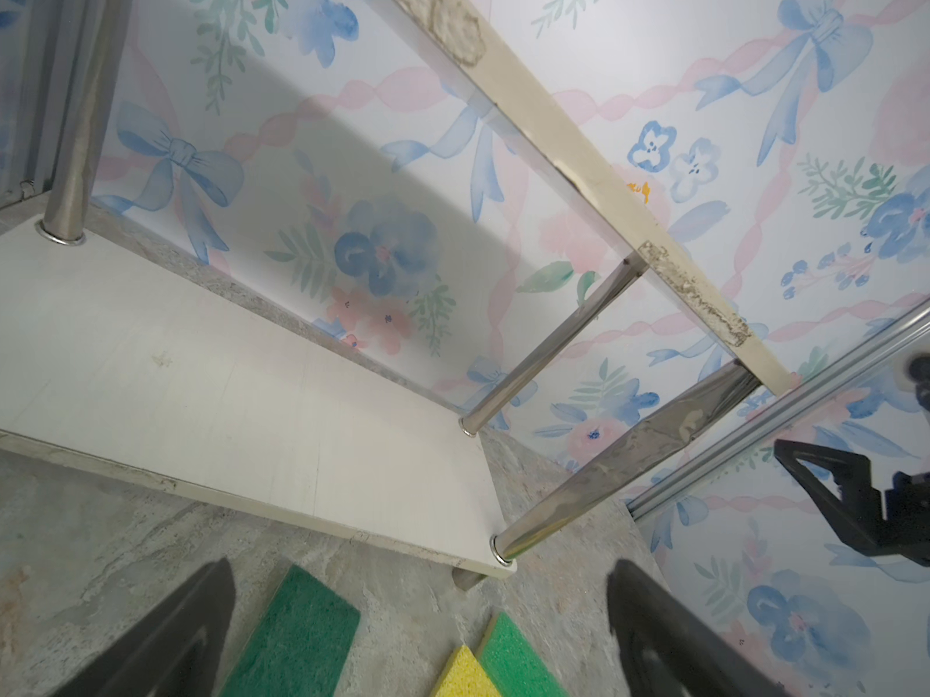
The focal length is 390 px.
### If the green sponge @ (294, 657) were nudged slightly to the right in the image, would the gap between it and the bright yellow sponge @ (465, 666) in the photo shrink?
A) no
B) yes
B

### Which way would a fan aimed from the bright yellow sponge @ (465, 666) at the green sponge @ (294, 657) push the air, left or right as seen by the camera?
A) right
B) left
B

